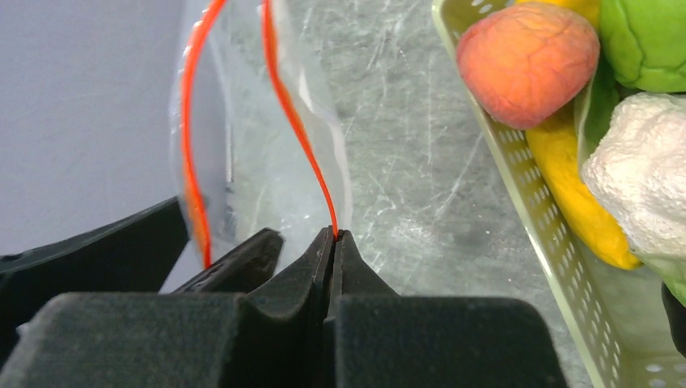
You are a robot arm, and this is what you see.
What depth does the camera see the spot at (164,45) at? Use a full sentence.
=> The range from the camera to the spot at (164,45) is 45.1 cm.
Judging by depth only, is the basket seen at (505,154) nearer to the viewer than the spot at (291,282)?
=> No.
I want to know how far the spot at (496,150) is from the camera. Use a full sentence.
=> The depth of the spot at (496,150) is 21.2 cm.
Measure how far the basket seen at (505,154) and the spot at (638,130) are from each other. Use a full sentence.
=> The estimated distance from the spot at (638,130) to the basket seen at (505,154) is 6.5 cm.
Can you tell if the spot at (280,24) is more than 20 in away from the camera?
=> No.
